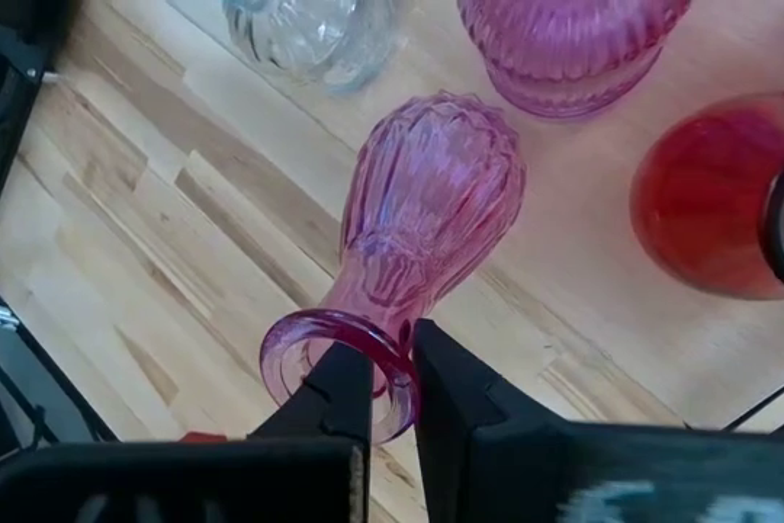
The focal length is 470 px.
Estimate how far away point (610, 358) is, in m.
0.207
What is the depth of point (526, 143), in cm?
20.6
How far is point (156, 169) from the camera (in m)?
0.486
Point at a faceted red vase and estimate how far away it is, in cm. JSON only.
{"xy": [713, 195], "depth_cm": 14.1}
